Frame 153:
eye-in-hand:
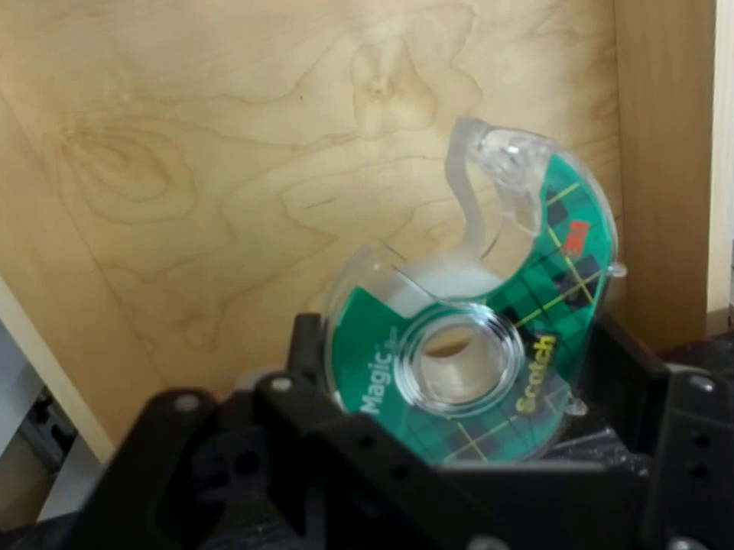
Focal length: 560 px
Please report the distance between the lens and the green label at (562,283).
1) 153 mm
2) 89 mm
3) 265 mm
1
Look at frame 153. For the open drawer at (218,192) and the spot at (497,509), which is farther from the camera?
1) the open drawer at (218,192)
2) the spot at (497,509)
1
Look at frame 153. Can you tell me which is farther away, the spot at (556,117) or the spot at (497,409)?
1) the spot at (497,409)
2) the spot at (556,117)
2
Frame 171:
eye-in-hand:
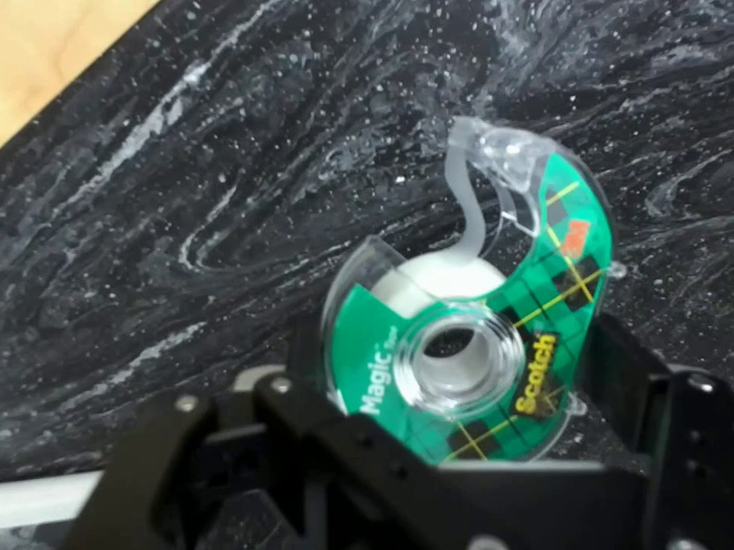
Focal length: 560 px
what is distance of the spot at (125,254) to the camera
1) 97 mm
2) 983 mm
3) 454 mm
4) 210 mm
4
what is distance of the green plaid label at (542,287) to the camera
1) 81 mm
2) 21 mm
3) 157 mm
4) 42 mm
3
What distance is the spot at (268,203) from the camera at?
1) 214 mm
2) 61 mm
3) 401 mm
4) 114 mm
1
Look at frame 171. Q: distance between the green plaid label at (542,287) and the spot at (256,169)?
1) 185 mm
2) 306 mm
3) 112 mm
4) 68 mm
3
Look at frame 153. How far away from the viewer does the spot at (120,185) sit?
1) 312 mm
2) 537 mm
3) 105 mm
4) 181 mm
1
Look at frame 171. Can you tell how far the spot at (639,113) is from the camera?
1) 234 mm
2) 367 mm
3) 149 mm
1
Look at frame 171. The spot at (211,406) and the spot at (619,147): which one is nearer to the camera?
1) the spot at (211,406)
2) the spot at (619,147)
1
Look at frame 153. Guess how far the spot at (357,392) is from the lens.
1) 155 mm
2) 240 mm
1
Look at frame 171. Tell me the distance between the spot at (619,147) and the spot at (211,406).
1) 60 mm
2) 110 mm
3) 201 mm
3
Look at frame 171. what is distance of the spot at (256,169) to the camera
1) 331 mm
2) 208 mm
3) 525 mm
2
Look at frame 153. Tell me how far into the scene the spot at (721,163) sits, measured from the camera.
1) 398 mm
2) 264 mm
2
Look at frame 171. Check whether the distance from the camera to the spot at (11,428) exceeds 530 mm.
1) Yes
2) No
2
